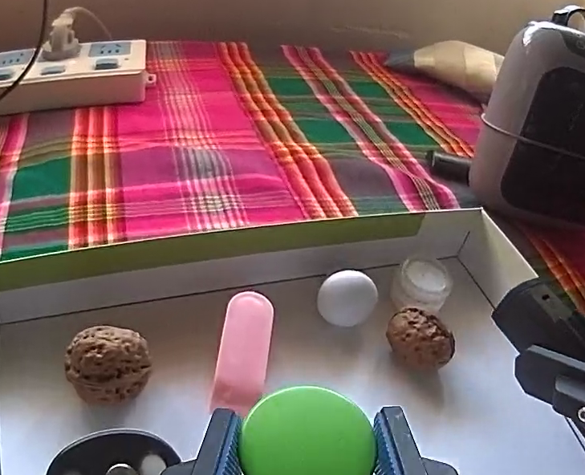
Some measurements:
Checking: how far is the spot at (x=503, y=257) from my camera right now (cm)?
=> 23.4 centimeters or so.
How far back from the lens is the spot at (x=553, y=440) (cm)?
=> It's 18.6 centimeters away.
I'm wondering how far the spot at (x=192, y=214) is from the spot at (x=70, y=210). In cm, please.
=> It comes to 6.7 centimeters.
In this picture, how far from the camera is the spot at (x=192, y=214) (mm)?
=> Roughly 260 millimeters from the viewpoint.
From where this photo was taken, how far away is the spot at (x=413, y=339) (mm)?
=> About 192 millimeters from the camera.
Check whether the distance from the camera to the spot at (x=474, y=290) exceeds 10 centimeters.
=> Yes
